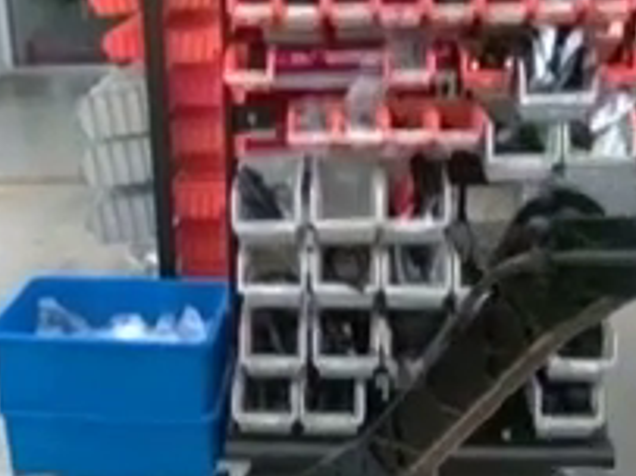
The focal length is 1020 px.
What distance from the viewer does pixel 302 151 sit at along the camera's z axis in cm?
227.7

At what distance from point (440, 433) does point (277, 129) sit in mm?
1840

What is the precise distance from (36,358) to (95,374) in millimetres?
145

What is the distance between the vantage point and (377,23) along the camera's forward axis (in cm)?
217.4

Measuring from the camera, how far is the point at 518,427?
93.68 inches

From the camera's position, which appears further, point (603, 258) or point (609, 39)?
point (609, 39)

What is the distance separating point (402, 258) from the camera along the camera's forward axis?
231.8 centimetres

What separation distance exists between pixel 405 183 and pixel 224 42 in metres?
0.52

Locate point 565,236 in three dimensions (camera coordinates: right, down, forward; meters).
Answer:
(0.106, 0.000, 0.457)

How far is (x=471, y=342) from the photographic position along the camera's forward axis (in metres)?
0.53

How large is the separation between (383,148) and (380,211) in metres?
0.14

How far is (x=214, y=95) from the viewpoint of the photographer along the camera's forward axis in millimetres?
2459

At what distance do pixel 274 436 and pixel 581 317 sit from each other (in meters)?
1.99

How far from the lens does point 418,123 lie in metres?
2.25

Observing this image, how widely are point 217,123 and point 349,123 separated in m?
0.39

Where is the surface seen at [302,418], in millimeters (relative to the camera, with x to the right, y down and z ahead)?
(-41, 426, 2380)

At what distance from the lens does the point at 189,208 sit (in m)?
2.63

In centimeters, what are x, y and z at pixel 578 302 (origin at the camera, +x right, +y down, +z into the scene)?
(11.2, 2.9, 45.8)

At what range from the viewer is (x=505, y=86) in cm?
217.8
